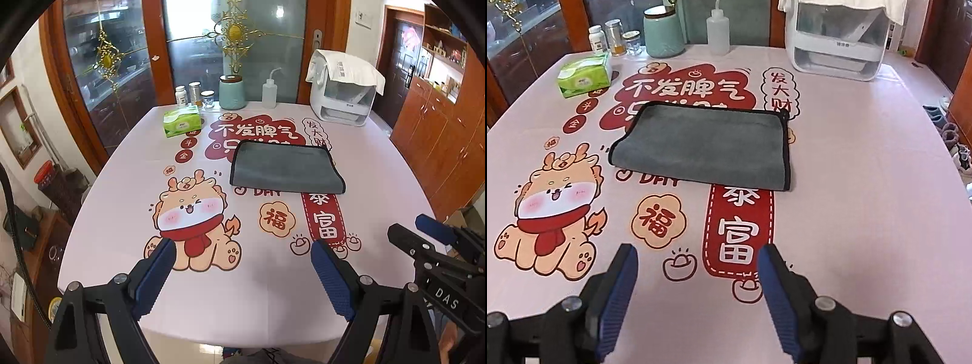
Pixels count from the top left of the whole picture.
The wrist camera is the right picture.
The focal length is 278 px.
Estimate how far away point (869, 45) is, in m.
0.521
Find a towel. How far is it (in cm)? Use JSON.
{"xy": [705, 148], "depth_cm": 46.2}
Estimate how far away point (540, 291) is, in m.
0.331
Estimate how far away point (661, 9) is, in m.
0.675
